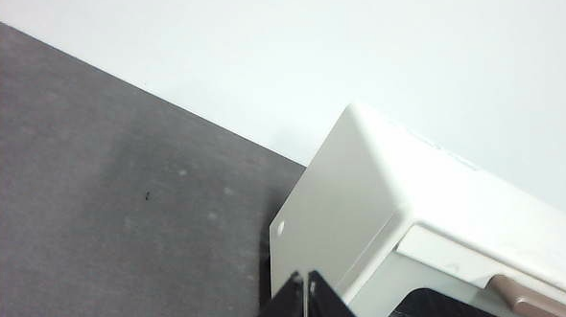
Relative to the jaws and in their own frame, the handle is 0.14 m to the right, 0.10 m down and 0.12 m forward.
